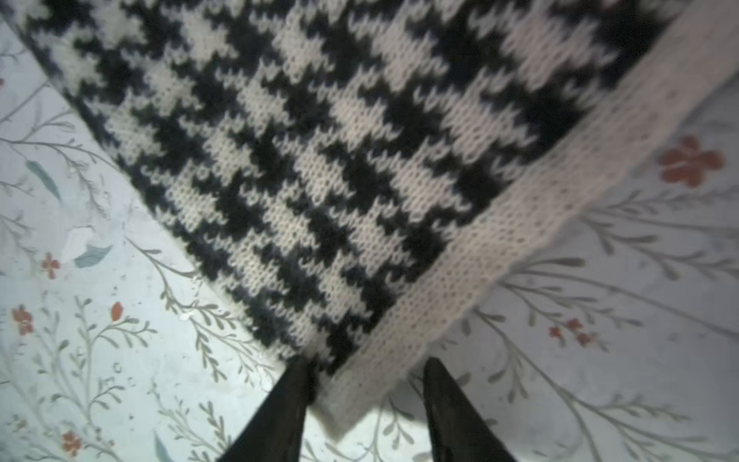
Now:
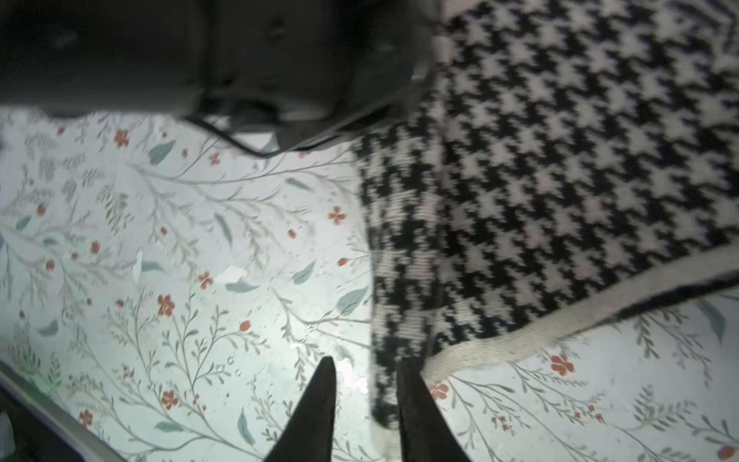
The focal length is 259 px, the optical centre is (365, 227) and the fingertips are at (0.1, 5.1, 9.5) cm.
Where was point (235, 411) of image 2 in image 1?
[147, 436]
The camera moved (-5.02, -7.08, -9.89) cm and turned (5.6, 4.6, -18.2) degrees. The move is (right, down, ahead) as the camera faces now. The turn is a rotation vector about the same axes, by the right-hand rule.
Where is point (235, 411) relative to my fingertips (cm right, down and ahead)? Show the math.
Same point in image 1: (147, 436)
Lens distortion: small
Without the rotation = (147, 436) rotated by (-5.6, -4.6, 18.2) degrees = (18, 404)
Shift in x = 18 − 235 = -217 px
Pixels from centre = 18 − 365 = -347 px
Depth = (focal length × move right − pixels from centre × move ahead) / shift = (259 × (-5.02) − (-347) × (-9.89)) / (-217) = (-1300.18 − 3431.83) / (-217) = -4732.01 / (-217) = 21.8 cm
Right of the camera ≈ -11.0 cm
Down from the camera ≈ 14.5 cm
From the fingertips = (right, down, depth) − fingertips = (-11.0, 14.5, 21.8) − (0.1, 5.1, 9.5) = (-11.1, 9.4, 12.3) cm
Would the fingertips close on that exact spot? no
